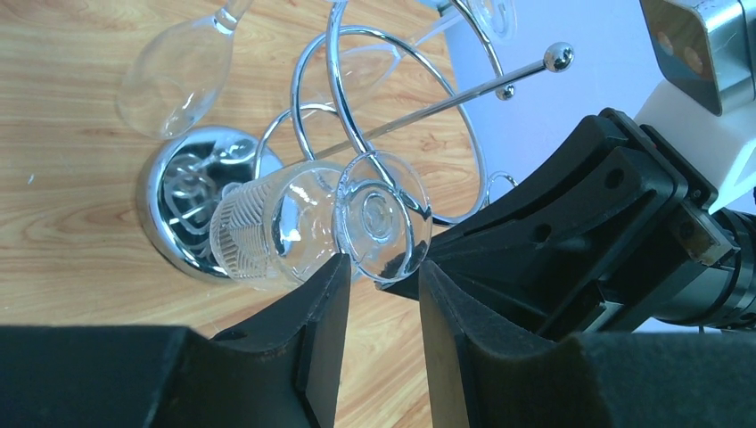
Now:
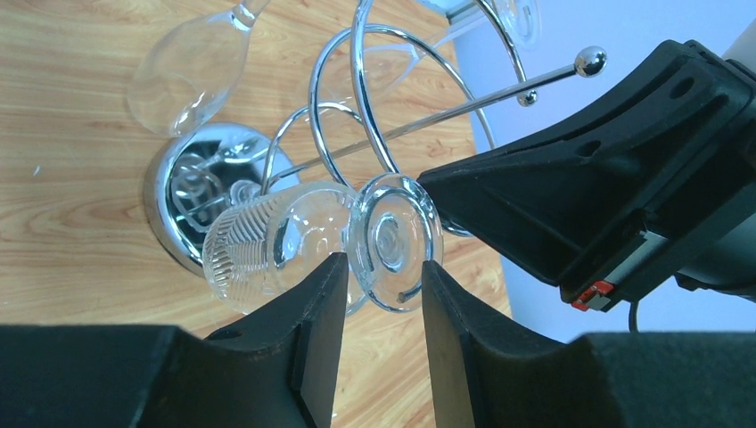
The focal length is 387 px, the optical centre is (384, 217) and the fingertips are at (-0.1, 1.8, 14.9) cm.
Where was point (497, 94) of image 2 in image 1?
[475, 89]
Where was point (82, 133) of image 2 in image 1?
[74, 140]
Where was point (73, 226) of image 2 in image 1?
[69, 232]
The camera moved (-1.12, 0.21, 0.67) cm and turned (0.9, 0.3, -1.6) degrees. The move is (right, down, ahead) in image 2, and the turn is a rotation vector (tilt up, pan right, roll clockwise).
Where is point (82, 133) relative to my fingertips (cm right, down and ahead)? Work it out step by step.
Match in image 1: (74, 140)
Lens distortion: small
Corrected for the turn = (74, 140) rotated by (-0.9, -0.3, 1.6) degrees = (74, 137)
Parallax in x = 74 - 82 = -8 px, too small to triangulate
Depth by eye ~ 27.7 cm
Right of the camera ~ -22.0 cm
Down from the camera ~ -6.2 cm
Offset = (right, down, depth) - fingertips = (-22.0, -6.2, 27.7) - (-0.1, 1.8, 14.9) = (-21.9, -8.0, 12.8) cm
Would the fingertips close on that exact spot? no
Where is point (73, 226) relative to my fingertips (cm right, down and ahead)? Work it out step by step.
Match in image 1: (69, 232)
Lens distortion: small
Corrected for the turn = (69, 232) rotated by (-0.9, -0.3, 1.6) degrees = (65, 229)
Parallax in x = 65 - 73 = -8 px, too small to triangulate
Depth by eye ~ 26.4 cm
Right of the camera ~ -21.6 cm
Down from the camera ~ 0.6 cm
Offset = (right, down, depth) - fingertips = (-21.6, 0.6, 26.4) - (-0.1, 1.8, 14.9) = (-21.5, -1.2, 11.5) cm
Would the fingertips close on that exact spot? no
